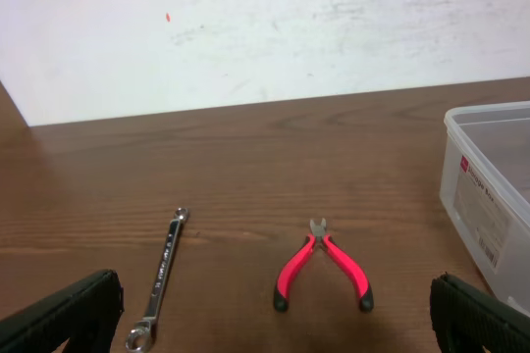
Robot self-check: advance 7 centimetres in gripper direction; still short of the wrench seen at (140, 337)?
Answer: Yes.
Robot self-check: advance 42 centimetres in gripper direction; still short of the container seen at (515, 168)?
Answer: No.
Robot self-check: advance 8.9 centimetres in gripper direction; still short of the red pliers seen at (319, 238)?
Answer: Yes.
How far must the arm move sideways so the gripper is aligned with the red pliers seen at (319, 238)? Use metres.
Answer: 0.04 metres to the right.
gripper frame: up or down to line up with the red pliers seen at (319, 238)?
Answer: Down.
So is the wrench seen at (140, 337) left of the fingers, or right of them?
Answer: Left.
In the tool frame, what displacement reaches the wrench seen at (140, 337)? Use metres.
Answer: 0.11 metres to the left, 0.15 metres down, 0.10 metres forward.
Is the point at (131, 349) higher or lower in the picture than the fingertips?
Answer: Lower.
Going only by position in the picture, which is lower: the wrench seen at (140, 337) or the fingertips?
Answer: The wrench seen at (140, 337).
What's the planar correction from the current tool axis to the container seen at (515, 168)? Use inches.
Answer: 10 inches to the right, 3 inches down.
